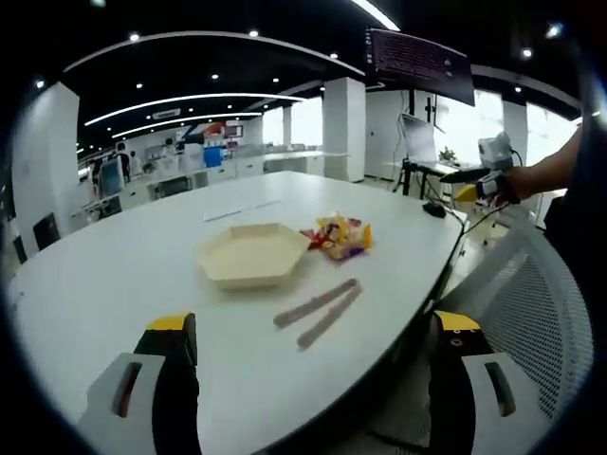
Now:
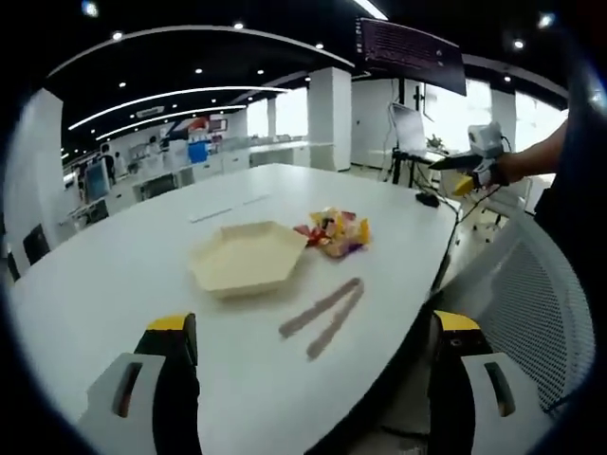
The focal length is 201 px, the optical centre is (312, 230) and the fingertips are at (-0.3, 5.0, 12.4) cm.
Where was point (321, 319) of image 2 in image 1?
[316, 313]
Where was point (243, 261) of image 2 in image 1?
[249, 257]
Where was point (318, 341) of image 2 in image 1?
[310, 333]
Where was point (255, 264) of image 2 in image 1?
[260, 261]
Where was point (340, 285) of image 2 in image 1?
[339, 285]
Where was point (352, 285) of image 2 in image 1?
[349, 285]
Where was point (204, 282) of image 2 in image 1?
[211, 274]
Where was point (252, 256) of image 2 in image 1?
[258, 254]
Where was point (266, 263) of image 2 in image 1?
[270, 260]
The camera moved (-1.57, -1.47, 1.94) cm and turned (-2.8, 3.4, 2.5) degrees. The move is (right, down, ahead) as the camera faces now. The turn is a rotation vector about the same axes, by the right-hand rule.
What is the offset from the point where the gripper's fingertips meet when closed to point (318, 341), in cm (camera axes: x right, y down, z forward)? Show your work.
Match in image 1: (310, 333)
Lens distortion: too large to triangulate
Depth ≈ 21.5 cm
Right of the camera ≈ 0.7 cm
Down from the camera ≈ 13.4 cm
Offset = (right, down, depth) − fingertips = (0.7, 13.4, 21.5) − (-0.3, 5.0, 12.4) = (1.0, 8.4, 9.1) cm
Would closing now pinch that exact spot? no
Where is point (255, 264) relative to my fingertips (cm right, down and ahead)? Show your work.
Match in image 1: (260, 261)
Lens distortion: small
With the camera's turn undone = (260, 261) rotated by (2.8, -3.4, -2.5) degrees = (249, 254)
Parallax in y = 254 − 264 = -10 px
Pixels from centre = 254 − 230 = 24 px
Depth = (focal length × move down − pixels from centre × move ahead) / parallax = (201 × (-1.47) − 24 × 1.94) / (-10) = (-295.47 − 46.56) / (-10) = -342.03 / (-10) = 34.2 cm
Right of the camera ≈ -10.0 cm
Down from the camera ≈ 6.1 cm
Offset = (right, down, depth) − fingertips = (-10.0, 6.1, 34.2) − (-0.3, 5.0, 12.4) = (-9.7, 1.1, 21.8) cm
Would closing now pinch that exact spot? no
